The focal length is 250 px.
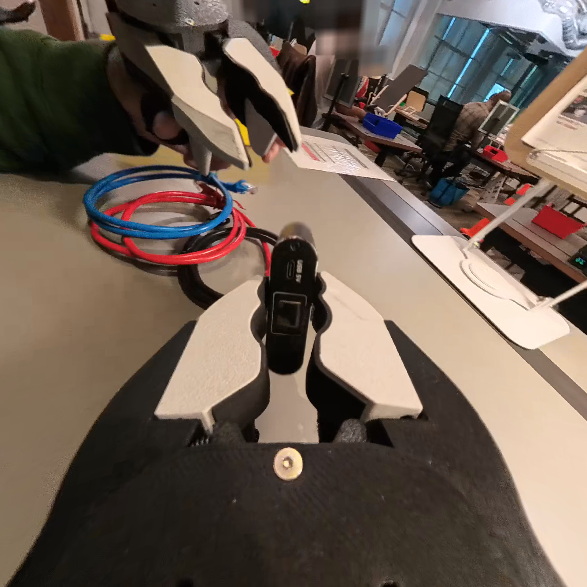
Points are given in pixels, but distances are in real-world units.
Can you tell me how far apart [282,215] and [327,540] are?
0.349 m

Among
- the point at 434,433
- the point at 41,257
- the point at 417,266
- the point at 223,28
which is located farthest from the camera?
the point at 417,266

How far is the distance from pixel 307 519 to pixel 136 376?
5.9cm

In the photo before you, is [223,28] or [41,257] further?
[41,257]

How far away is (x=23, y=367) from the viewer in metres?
0.147

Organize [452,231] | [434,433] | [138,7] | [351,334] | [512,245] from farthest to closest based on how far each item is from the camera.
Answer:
[512,245], [452,231], [138,7], [351,334], [434,433]

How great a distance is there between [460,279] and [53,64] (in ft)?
1.678

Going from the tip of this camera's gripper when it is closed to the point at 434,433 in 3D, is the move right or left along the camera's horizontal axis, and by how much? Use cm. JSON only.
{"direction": "right", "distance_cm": 3.5}

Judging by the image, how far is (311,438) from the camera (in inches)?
6.56

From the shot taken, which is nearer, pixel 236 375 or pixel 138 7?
pixel 236 375

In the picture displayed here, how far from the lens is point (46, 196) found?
24.6cm

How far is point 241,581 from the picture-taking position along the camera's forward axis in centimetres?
3.7

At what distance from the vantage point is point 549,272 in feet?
4.074

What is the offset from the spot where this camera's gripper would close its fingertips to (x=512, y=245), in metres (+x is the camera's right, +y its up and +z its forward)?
(1.250, 0.264, 1.258)

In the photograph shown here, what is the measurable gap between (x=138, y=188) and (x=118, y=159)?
0.259ft

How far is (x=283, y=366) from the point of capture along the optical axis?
131 millimetres

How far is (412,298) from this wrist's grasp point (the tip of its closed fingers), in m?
0.222

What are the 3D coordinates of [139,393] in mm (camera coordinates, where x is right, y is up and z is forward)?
(-42, -28, 68)

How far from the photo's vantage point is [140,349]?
0.174m

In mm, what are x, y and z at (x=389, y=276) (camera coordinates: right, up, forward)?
(128, 23, 328)

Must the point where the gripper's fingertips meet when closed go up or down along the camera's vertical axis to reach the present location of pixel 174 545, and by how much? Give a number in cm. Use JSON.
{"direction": "down", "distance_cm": 5.0}

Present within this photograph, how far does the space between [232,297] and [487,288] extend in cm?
40.6

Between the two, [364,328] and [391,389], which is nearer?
[391,389]

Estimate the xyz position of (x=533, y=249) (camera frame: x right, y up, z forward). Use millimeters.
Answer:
(1187, 219, 1219)

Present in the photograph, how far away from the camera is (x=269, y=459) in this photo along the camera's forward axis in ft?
0.166

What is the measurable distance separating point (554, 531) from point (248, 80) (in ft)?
1.240

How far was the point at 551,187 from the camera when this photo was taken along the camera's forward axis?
423.8cm
